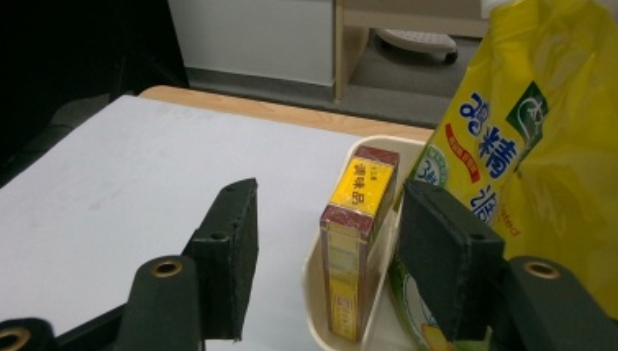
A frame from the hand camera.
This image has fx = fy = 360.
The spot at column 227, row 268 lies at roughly 2.8in from the camera.
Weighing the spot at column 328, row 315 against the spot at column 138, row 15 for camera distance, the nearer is the spot at column 328, row 315.
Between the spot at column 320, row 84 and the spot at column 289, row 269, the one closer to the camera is the spot at column 289, row 269.
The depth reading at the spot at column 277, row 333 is 9.8in.
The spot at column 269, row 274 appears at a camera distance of 11.2in.
